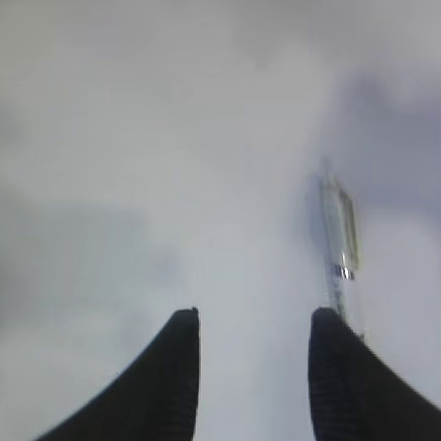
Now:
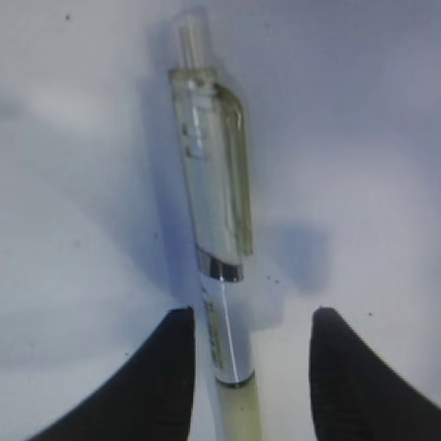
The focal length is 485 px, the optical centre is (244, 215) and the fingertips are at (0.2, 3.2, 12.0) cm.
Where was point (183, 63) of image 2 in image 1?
[326, 183]
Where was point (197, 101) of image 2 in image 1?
[333, 198]
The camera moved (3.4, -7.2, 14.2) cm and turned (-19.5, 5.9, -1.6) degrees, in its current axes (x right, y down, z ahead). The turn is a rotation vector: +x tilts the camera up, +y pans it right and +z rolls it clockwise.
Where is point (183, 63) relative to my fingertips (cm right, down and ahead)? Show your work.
In image 1: (326, 183)
Lens distortion: small
With the camera's turn undone = (326, 183) rotated by (19.5, -5.9, 1.6) degrees = (283, 10)
Shift in x = 283 − 183 = 100 px
Pixels from centre = 283 − 244 = 39 px
Depth = (focal length × move right − pixels from centre × move ahead) / shift = (485 × 3.4 − 39 × 14.2) / 100 = (1649 − 553.8) / 100 = 1095.2 / 100 = 11.0 cm
Right of the camera = (x − centre x) × depth / focal length = (183 − 244) × 11.0 / 485 = -1.4 cm
Down from the camera = (y − centre y) × depth / focal length = (63 − 215) × 11.0 / 485 = -3.4 cm
From the fingertips = (right, down, depth) − fingertips = (-1.4, -3.4, 11.0) − (0.2, 3.2, 12.0) = (-1.6, -6.6, -1.0) cm
If I closed now, would that point be between the fingertips? no
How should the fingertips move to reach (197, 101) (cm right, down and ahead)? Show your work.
In image 1: (333, 198)
Lens distortion: small
With the camera's turn undone = (333, 198) rotated by (19.5, -5.9, 1.6) degrees = (289, 27)
Shift in x = 289 − 197 = 92 px
Pixels from centre = 289 − 244 = 45 px
Depth = (focal length × move right − pixels from centre × move ahead) / shift = (485 × 3.4 − 45 × 14.2) / 92 = (1649 − 639) / 92 = 1010 / 92 = 11.0 cm
Right of the camera = (x − centre x) × depth / focal length = (197 − 244) × 11.0 / 485 = -1.1 cm
Down from the camera = (y − centre y) × depth / focal length = (101 − 215) × 11.0 / 485 = -2.6 cm
From the fingertips = (right, down, depth) − fingertips = (-1.1, -2.6, 11.0) − (0.2, 3.2, 12.0) = (-1.3, -5.8, -1.0) cm
If I closed now, would that point be between the fingertips? no
